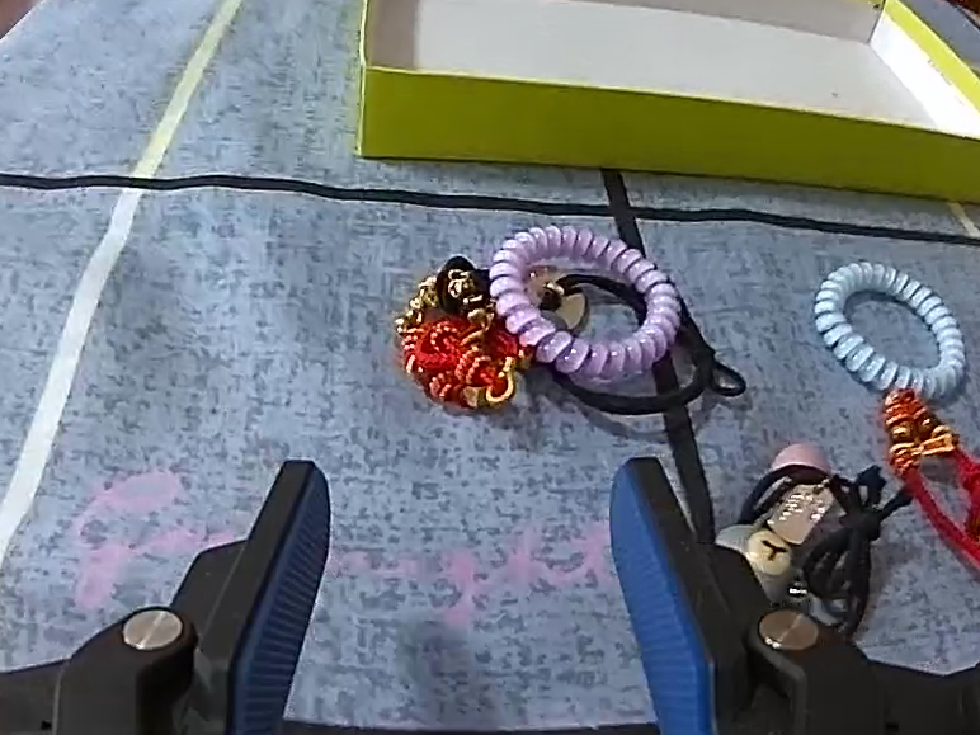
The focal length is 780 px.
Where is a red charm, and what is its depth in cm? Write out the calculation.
Position in the image: (460, 354)
Edge pixels: (404, 369), (500, 320)
Size in the image = √((500 − 404)² + (369 − 320)²) = 108 px
True size ≈ 2.8 cm
Depth = focal length × true size ÷ size in the image = 780 × 2.8 ÷ 108 = 20.2 cm
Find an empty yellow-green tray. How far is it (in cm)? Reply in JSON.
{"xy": [679, 135], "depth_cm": 25.4}
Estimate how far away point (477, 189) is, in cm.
24.9
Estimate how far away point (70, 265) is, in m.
0.204
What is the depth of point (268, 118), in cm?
26.8
